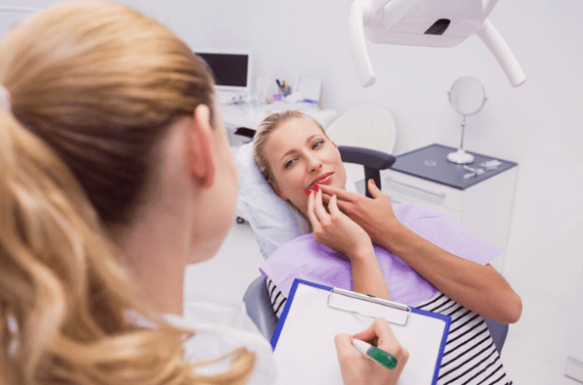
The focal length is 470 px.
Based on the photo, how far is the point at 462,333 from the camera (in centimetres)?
107

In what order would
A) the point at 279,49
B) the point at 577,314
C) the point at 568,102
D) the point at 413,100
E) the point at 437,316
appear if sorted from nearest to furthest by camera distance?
the point at 437,316
the point at 577,314
the point at 568,102
the point at 413,100
the point at 279,49

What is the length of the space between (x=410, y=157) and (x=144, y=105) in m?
2.14

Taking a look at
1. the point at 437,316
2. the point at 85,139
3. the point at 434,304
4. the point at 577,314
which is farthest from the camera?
the point at 577,314

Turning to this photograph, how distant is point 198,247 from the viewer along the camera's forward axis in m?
0.51

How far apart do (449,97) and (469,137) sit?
0.27 meters

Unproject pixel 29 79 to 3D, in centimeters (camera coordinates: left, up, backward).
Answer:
(21, 9, -39)

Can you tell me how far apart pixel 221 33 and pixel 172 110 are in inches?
139

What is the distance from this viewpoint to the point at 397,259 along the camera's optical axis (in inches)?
47.1

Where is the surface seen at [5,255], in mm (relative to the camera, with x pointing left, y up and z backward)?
(215, -47, -356)

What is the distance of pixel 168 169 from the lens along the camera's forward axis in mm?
434

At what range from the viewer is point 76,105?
382mm

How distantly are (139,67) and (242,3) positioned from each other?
3.35 metres

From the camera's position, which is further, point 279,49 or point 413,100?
point 279,49

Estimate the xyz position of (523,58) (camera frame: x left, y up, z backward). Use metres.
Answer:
(-1.09, 0.63, -2.23)

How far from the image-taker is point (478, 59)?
2367 millimetres

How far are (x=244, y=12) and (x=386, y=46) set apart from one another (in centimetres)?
129

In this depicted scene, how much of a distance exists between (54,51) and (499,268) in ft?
8.34

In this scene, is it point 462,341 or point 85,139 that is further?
point 462,341

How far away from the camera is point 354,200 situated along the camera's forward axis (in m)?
1.21

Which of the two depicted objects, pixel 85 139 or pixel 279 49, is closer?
pixel 85 139

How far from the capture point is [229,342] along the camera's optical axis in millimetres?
499

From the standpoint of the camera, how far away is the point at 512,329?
7.06ft
